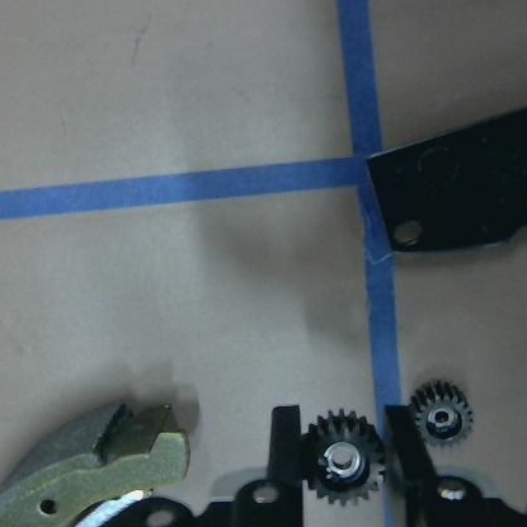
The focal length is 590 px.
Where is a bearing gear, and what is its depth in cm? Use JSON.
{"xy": [344, 453], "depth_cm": 15.1}
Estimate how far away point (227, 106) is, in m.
0.20
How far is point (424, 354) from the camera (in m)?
0.21
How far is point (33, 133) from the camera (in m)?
0.20
